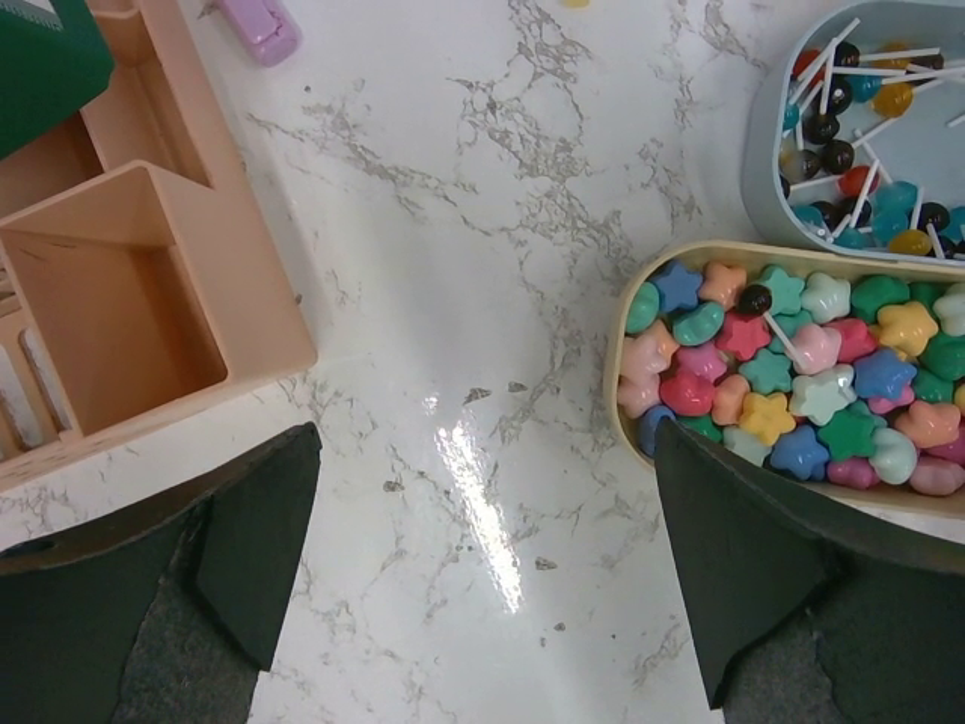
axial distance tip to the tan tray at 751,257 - 4.4 in
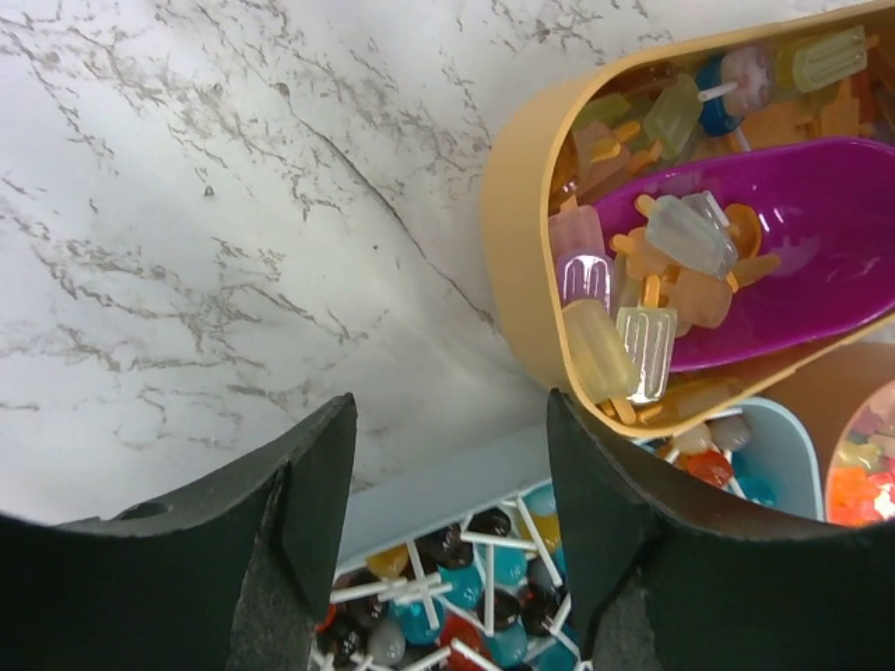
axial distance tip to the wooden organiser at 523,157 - 1.5 in
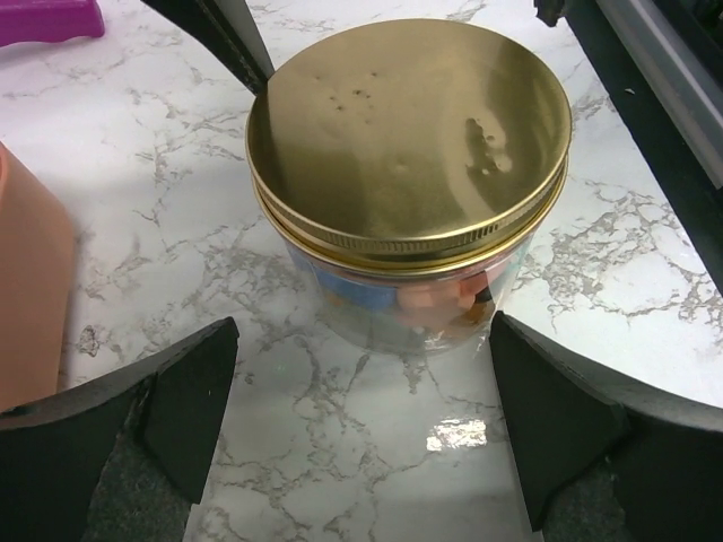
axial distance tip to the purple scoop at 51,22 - 7.3 in
